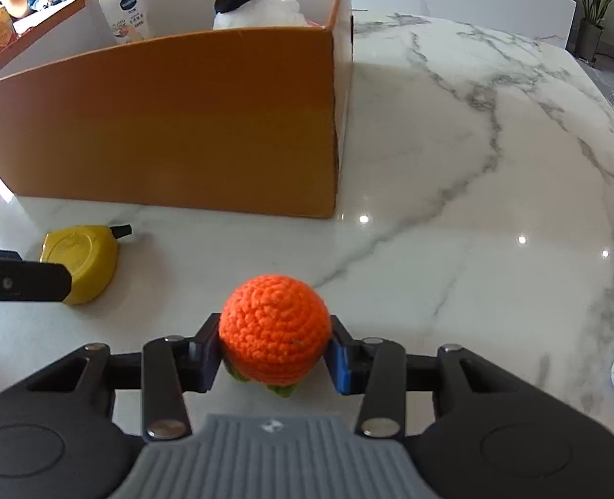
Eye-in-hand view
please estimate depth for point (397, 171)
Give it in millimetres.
240 mm
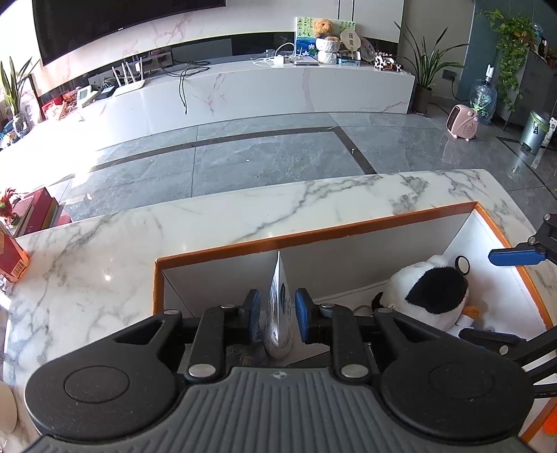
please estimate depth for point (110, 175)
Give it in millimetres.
1121 mm
